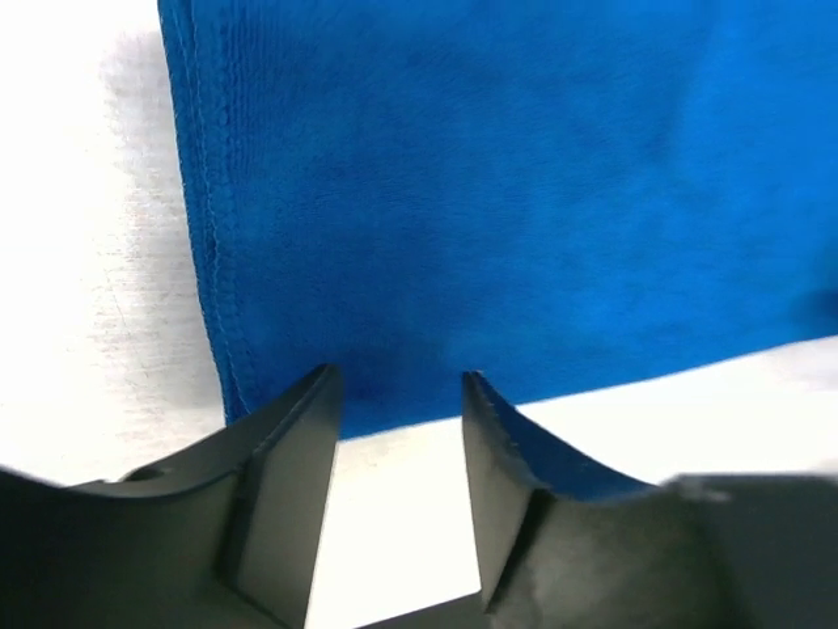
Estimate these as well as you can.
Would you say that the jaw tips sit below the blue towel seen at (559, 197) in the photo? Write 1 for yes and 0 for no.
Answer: 1.
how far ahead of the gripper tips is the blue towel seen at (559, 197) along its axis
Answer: 5.8 centimeters.
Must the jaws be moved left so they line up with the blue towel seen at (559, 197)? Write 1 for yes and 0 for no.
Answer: 0
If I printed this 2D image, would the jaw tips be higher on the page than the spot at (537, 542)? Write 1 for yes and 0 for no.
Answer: 1.
